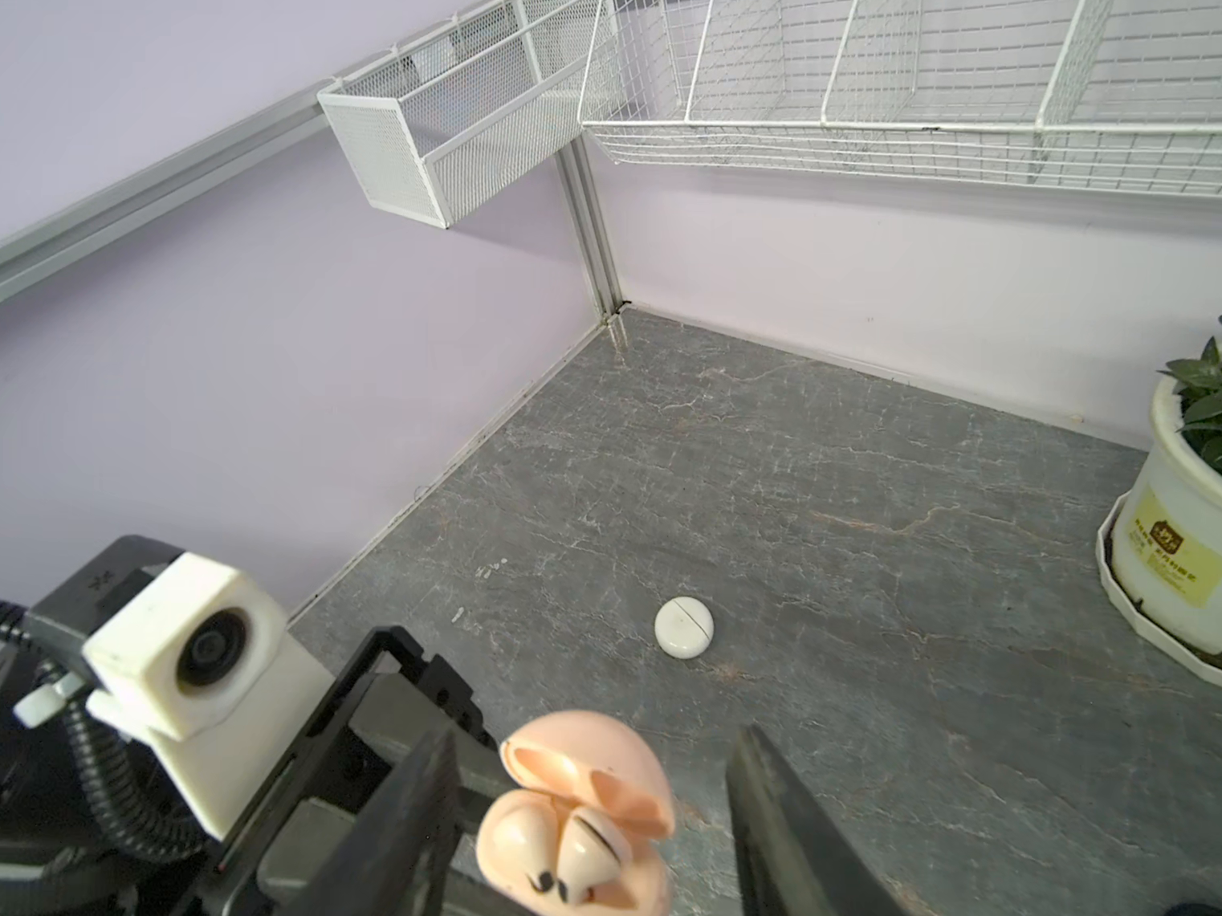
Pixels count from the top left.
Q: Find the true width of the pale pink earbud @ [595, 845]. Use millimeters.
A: 16 millimeters
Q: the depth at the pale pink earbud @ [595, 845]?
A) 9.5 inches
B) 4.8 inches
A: B
